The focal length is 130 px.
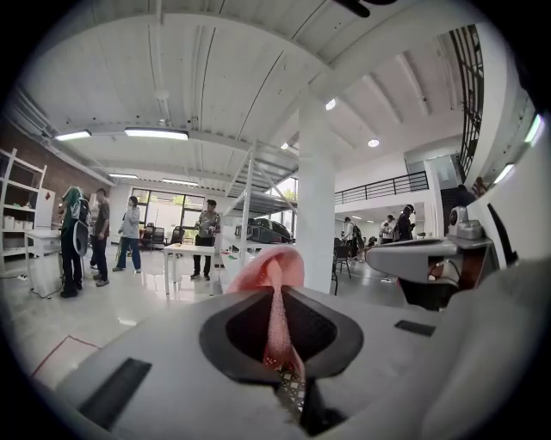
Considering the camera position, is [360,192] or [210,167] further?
[360,192]

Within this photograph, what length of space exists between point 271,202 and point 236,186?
1.08 m

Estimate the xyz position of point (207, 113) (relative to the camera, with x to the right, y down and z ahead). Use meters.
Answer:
(-1.110, -1.740, 1.596)

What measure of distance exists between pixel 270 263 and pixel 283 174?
64.34 inches

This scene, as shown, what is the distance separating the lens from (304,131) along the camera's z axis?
1140 millimetres

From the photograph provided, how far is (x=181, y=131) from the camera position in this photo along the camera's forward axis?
154.4cm

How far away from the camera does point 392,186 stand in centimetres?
422.4

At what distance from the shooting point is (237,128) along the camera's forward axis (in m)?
2.02

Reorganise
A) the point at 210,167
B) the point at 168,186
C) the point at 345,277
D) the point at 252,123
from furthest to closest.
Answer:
the point at 168,186, the point at 210,167, the point at 345,277, the point at 252,123

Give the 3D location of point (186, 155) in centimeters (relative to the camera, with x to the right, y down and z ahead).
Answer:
(-232.5, -166.1, 275.3)

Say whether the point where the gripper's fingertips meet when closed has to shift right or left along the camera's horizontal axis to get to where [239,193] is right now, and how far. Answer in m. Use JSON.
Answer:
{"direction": "left", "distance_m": 0.725}

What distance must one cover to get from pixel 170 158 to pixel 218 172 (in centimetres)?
146.7

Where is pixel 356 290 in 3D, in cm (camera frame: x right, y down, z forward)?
(143.3, 127.0, 193.1)

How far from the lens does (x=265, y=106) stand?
1.57 meters

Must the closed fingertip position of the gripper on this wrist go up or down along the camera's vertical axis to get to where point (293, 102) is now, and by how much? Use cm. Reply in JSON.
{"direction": "up", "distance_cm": 171.4}

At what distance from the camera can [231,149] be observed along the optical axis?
265.7cm

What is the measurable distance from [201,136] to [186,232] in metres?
3.93

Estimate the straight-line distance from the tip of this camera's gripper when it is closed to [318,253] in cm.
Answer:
90.8

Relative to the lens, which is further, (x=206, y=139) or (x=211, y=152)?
(x=211, y=152)

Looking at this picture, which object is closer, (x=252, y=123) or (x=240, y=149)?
(x=252, y=123)

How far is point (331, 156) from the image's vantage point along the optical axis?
3.537 ft

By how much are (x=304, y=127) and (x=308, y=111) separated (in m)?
0.22

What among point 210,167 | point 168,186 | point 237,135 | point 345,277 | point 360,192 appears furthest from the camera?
point 360,192

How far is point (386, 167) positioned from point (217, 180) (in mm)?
6781

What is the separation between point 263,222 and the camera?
1186 millimetres

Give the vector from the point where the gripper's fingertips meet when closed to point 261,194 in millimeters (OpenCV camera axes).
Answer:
(-134, -265, 948)

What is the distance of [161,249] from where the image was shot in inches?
156.99
